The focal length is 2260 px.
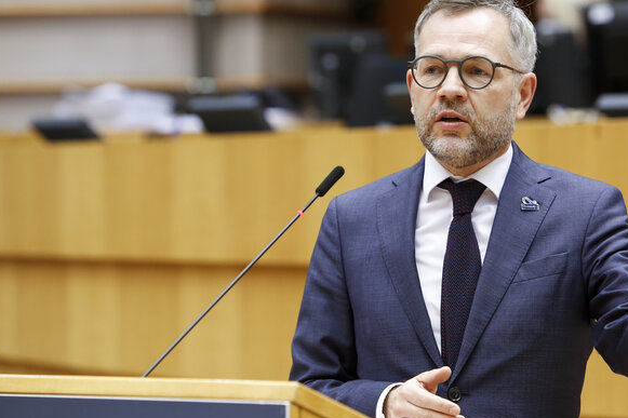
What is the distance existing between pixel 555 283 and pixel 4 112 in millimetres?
11113

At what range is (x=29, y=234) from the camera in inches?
333

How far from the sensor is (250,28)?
13879 millimetres

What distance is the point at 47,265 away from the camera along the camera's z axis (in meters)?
8.48

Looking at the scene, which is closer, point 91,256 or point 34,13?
point 91,256

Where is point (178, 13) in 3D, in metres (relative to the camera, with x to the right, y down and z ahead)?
(-0.83, -1.20, 13.89)

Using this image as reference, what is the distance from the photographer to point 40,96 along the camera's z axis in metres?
14.2

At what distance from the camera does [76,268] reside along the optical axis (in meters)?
8.24

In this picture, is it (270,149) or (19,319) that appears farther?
(19,319)

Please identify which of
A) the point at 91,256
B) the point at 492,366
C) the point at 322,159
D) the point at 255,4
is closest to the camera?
the point at 492,366

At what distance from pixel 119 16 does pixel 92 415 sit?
11.5m

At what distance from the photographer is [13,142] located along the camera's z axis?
35.4 feet

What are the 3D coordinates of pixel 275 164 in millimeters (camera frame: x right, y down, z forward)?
(-119, -135, 6896)

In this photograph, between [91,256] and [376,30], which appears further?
[376,30]

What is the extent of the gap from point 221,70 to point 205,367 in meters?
6.77

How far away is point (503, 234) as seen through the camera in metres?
3.50

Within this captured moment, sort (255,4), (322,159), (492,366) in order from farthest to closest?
(255,4)
(322,159)
(492,366)

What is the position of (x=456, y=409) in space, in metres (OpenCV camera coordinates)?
(0.19, 0.27, 2.99)

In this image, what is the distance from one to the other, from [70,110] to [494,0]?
8134 millimetres

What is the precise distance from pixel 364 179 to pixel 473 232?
2.83 m

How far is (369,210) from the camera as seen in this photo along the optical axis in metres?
3.74

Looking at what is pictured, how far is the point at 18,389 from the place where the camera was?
2.78m

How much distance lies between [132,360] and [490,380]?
4407mm
